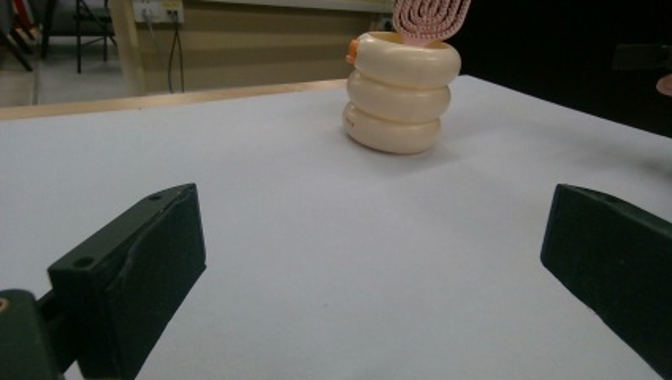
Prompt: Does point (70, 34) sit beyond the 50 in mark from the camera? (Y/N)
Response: Y

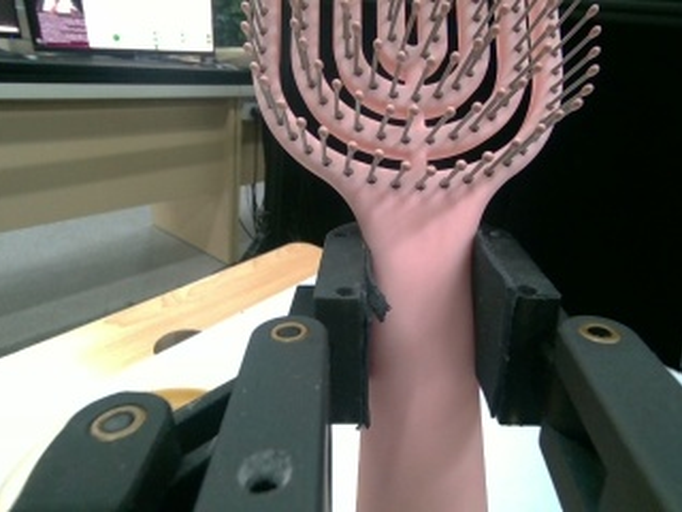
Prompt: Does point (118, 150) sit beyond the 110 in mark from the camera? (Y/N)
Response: N

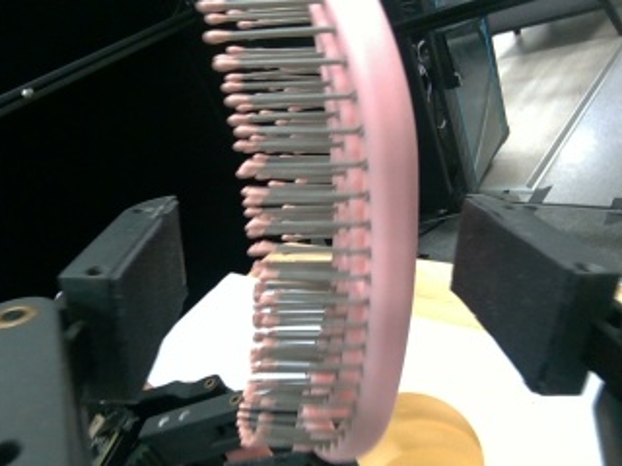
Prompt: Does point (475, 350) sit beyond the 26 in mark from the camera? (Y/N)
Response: N

